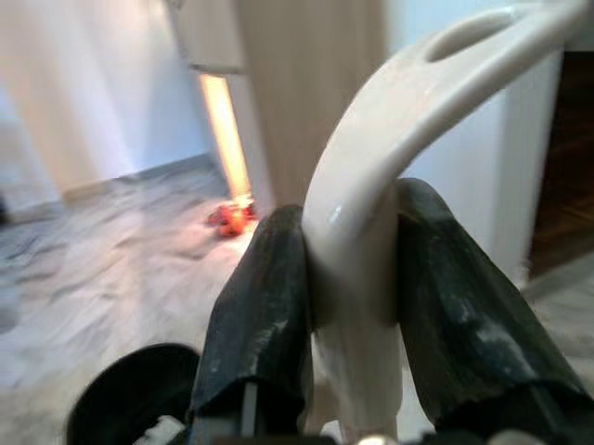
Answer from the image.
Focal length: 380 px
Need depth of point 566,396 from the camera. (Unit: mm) 74
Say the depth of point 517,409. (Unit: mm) 74
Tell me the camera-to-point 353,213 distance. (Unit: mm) 64
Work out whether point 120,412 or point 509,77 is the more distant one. point 120,412
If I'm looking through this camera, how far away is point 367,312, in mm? 76
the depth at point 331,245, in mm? 69
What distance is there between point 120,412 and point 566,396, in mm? 1000
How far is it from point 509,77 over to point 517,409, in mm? 67
